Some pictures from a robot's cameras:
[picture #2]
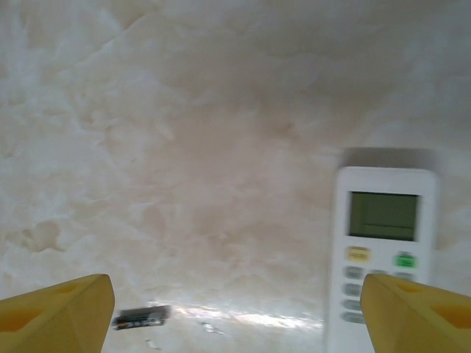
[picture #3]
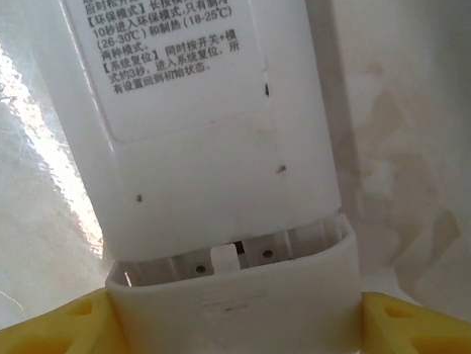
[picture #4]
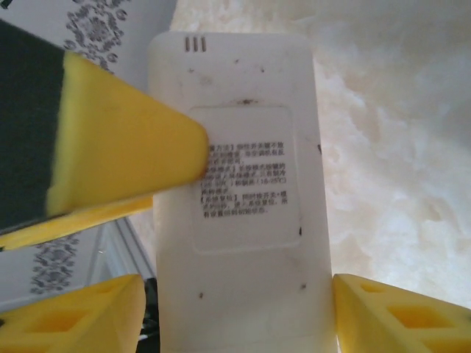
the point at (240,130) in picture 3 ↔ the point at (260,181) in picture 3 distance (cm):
1
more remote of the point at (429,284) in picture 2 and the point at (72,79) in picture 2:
point at (72,79) in picture 2
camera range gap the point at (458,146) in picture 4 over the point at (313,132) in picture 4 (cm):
6
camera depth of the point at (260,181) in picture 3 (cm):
8
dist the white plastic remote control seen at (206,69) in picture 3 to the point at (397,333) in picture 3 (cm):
6
